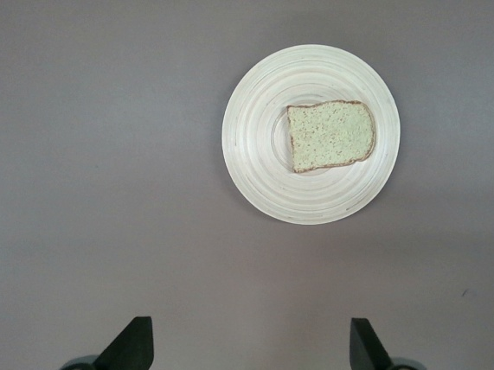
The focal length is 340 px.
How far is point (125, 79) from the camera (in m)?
0.611
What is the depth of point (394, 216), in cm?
63.2
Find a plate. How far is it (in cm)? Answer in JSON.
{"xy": [253, 165], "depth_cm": 60.6}
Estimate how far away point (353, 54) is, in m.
0.585
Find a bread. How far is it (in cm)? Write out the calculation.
Pixel: (330, 135)
Edges: (291, 139), (373, 129)
Size in the image = √((373 - 291)² + (139 - 129)²) = 83 px
Actual size ≈ 14.0 cm
Distance = focal length · actual size / size in the image = 340 · 14.0 / 83 = 57.3 cm
